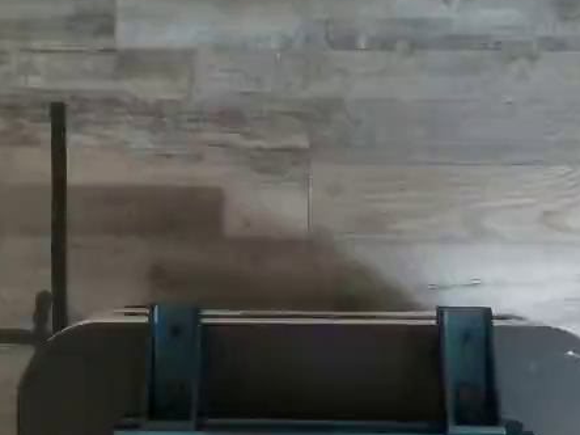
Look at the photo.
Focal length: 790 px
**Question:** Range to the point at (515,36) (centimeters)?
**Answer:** 99.2 centimeters

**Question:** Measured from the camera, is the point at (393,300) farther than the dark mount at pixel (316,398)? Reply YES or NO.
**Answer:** YES

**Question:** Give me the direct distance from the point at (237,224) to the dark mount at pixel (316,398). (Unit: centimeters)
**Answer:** 37.6 centimeters

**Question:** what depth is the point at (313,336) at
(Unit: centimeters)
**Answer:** 65.3 centimeters

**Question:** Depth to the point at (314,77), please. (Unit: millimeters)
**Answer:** 989 millimeters

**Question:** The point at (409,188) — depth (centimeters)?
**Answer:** 99.1 centimeters

